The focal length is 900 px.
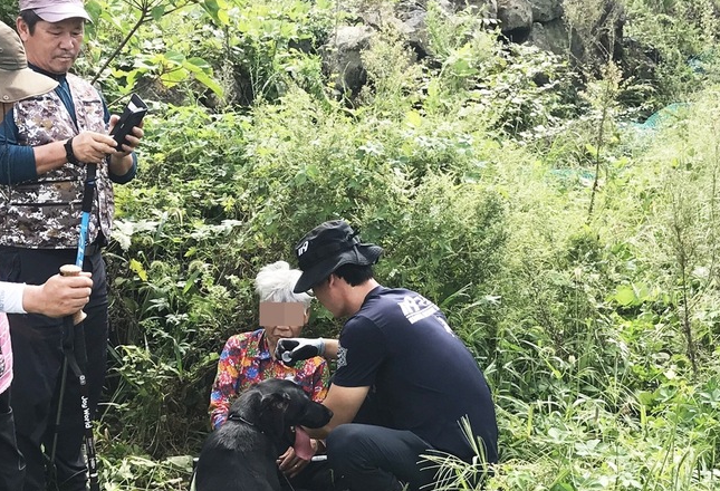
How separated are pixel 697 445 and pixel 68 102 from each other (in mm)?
2631

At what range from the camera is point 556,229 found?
4535mm

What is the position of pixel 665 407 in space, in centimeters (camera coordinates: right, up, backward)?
(124, -66, -373)

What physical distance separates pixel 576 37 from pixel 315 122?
194 inches

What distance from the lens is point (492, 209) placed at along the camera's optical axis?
4.26 m

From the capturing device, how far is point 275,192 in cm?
442

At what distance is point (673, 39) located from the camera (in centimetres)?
940

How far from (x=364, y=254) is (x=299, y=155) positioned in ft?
3.96

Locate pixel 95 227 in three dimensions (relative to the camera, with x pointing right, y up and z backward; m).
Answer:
(-0.95, 0.07, -3.19)

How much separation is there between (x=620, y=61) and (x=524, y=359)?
566 cm

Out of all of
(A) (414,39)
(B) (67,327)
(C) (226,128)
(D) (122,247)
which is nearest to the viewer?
(B) (67,327)

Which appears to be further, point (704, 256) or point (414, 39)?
point (414, 39)

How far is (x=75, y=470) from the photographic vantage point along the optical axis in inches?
136

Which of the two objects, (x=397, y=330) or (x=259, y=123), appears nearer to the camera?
(x=397, y=330)

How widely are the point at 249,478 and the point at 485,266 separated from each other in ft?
5.85

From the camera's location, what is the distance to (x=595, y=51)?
910cm

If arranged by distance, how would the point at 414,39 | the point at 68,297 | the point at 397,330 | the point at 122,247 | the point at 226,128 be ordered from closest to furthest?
the point at 68,297 → the point at 397,330 → the point at 122,247 → the point at 226,128 → the point at 414,39

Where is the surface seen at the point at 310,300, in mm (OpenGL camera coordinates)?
(-218, -245, -3992)

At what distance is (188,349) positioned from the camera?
4.16 m

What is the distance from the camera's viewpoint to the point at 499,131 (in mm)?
5614

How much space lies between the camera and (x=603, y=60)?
8.98 meters

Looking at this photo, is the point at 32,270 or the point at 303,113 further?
the point at 303,113

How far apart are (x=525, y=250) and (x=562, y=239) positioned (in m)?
0.33
